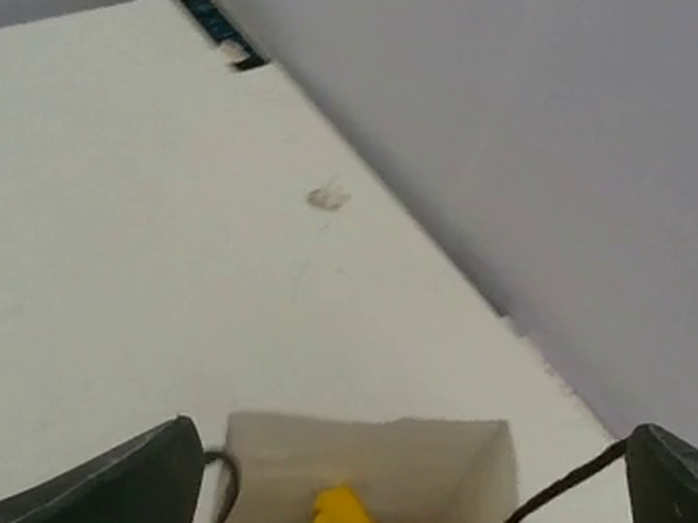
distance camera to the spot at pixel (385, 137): 652 millimeters.
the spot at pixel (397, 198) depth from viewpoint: 667 millimeters.
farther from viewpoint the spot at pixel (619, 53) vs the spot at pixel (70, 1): The spot at pixel (70, 1).
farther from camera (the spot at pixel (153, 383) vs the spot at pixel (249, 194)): The spot at pixel (249, 194).
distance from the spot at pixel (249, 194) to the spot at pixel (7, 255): 171 millimeters.
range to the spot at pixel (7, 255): 554 millimeters.
